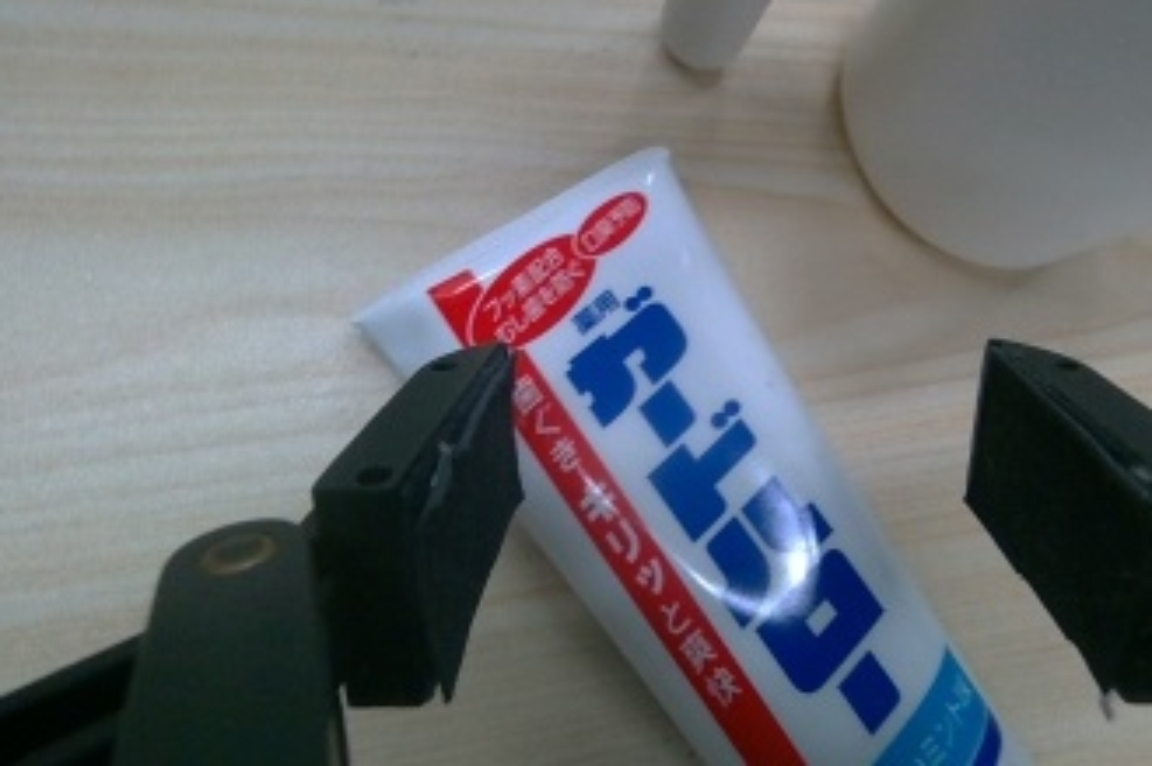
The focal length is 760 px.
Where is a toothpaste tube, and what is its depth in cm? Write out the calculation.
Position in the image: (702, 505)
Edges: (586, 596), (827, 453)
Size in pixels = √((827 - 586)² + (596 - 453)²) = 280 px
Actual size ≈ 4.3 cm
Distance from the camera = focal length × actual size / size in pixels = 760 × 4.3 / 280 = 11.7 cm
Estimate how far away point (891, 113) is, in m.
0.146
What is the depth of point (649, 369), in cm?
12.0
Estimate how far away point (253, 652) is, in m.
0.054
